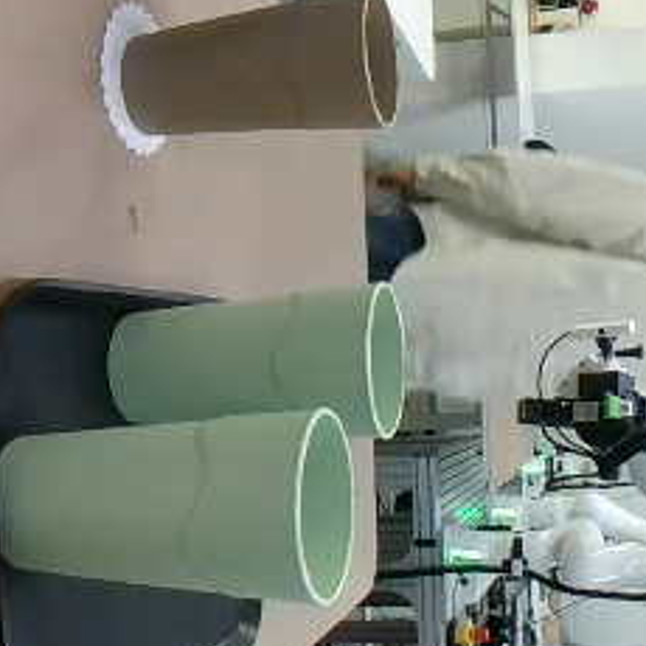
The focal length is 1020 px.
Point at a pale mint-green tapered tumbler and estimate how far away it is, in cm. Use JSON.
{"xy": [212, 506], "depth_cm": 41.1}
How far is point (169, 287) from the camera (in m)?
0.653
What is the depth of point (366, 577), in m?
1.115
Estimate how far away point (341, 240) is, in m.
1.061
